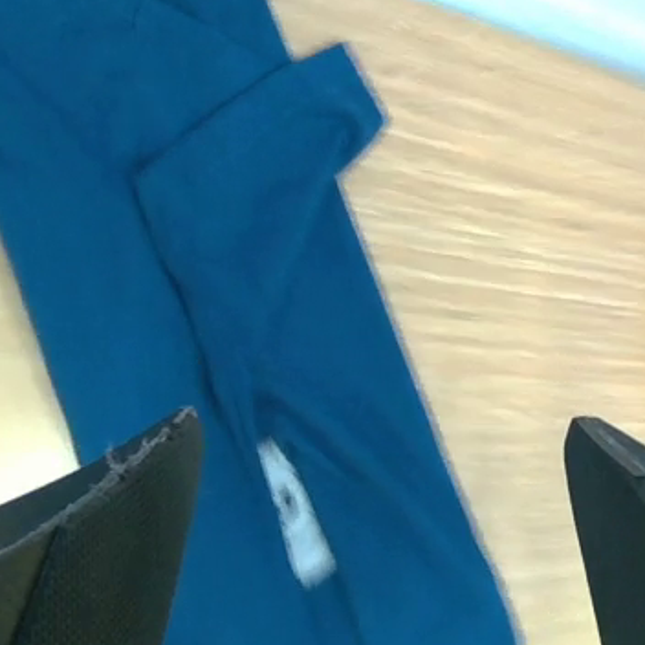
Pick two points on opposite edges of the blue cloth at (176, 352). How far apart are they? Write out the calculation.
True size ≈ 17.6 cm
Opposite edges: (59, 399), (373, 275)
Size in the image = √((373 − 59)² + (399 − 275)²) = 338 px
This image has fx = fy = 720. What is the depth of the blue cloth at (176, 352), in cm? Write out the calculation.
Distance from the camera = focal length × true size / size in the image = 720 × 17.6 / 338 = 37.5 cm
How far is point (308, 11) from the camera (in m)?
0.404
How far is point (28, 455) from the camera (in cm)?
33.3
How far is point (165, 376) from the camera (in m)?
0.355
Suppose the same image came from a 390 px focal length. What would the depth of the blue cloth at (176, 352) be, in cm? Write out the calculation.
Distance from the camera = focal length × true size / size in the image = 390 × 17.6 / 338 = 20.3 cm
